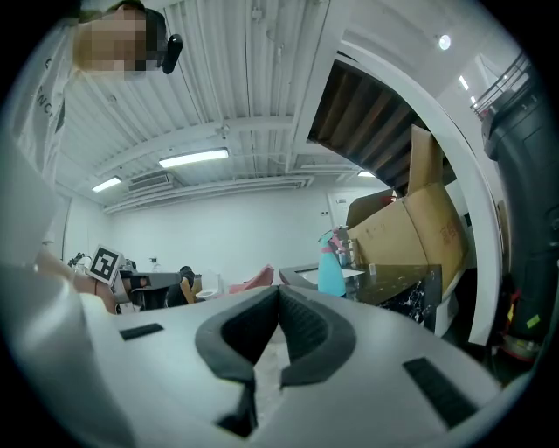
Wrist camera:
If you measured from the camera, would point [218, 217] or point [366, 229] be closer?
Point [366, 229].

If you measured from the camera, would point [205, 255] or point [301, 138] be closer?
Point [301, 138].

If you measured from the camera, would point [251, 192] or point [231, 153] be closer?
Point [231, 153].

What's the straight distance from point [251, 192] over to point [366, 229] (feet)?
9.0 feet.

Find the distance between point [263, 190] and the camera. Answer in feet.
10.1 feet.

